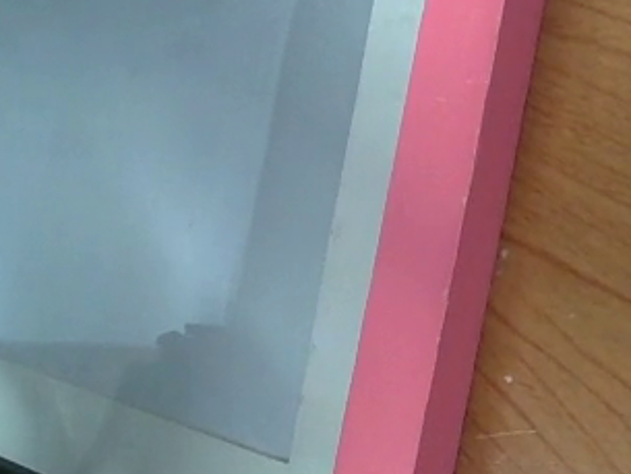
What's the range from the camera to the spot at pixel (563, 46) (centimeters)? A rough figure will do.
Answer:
19 cm
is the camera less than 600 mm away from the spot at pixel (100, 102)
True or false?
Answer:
true
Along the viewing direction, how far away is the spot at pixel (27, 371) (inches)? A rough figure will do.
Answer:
11 in
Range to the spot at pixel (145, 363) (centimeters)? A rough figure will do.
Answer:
25 cm
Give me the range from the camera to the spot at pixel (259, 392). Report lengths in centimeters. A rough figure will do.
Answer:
22 cm
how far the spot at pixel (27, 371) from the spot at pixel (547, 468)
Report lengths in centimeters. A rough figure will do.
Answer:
18 cm
